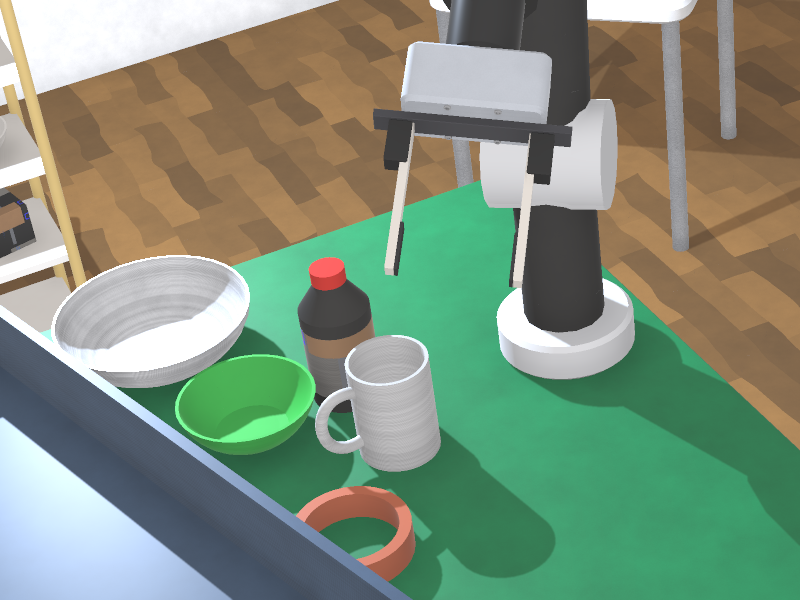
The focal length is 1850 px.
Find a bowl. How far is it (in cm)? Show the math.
Position in the image: (153, 319)
Opposite edges: (54, 342), (249, 303)
Span in pixels = √((249 − 54)² + (342 − 303)²) = 199 px
Physical span ≈ 17.8 cm
Distance from the camera = focal length × physical span ÷ span in pixels = 1850 × 17.8 ÷ 199 = 165.5 cm
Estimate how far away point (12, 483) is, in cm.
155.8
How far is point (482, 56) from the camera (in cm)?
124.5
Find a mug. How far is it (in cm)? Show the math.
Position in the image: (387, 409)
Opposite edges: (364, 341), (383, 470)
Span in pixels = √((383 − 364)² + (470 − 341)²) = 130 px
Physical span ≈ 10.6 cm
Distance from the camera = focal length × physical span ÷ span in pixels = 1850 × 10.6 ÷ 130 = 150.8 cm
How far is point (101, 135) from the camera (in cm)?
374.8
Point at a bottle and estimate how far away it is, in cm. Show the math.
Position in the image: (332, 326)
Opposite edges: (302, 335), (372, 322)
Span in pixels = √((372 − 302)² + (335 − 322)²) = 71 px
Physical span ≈ 6.0 cm
Distance from the camera = focal length × physical span ÷ span in pixels = 1850 × 6.0 ÷ 71 = 156.3 cm
